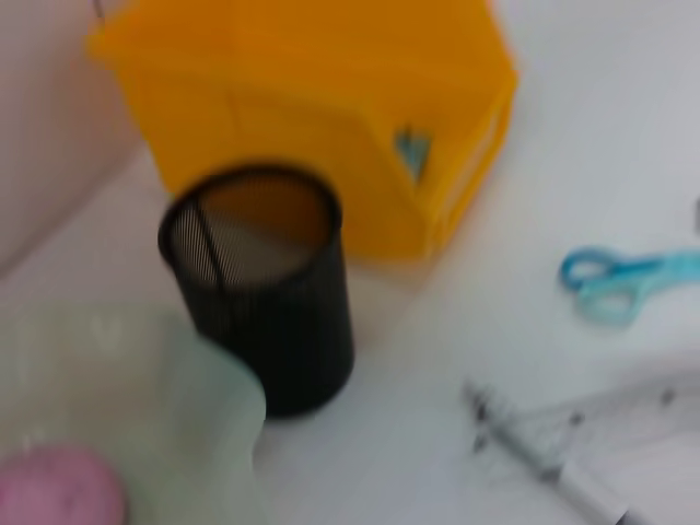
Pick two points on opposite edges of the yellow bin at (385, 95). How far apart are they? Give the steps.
Actual size ~ 23.3 cm
Opposite edges: (141, 130), (505, 130)
Apparent size = 505 - 141 = 364 px
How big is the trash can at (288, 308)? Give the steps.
Actual size ~ 12.9 cm
Opposite edges: (222, 171), (331, 397)
Apparent size = sqrt((331 - 222)**2 + (397 - 171)**2) = 251 px
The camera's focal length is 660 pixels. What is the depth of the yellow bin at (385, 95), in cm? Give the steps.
Depth = focal length * actual size / apparent size = 660 * 23.3 / 364 = 42.2 cm
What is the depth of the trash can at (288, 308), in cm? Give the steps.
Depth = focal length * actual size / apparent size = 660 * 12.9 / 251 = 33.9 cm
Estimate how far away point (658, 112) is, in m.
0.48
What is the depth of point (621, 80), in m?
0.51
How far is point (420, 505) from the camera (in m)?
0.31
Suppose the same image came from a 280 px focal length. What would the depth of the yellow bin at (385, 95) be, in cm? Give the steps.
Depth = focal length * actual size / apparent size = 280 * 23.3 / 364 = 17.9 cm
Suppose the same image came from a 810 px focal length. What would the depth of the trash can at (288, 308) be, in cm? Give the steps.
Depth = focal length * actual size / apparent size = 810 * 12.9 / 251 = 41.6 cm
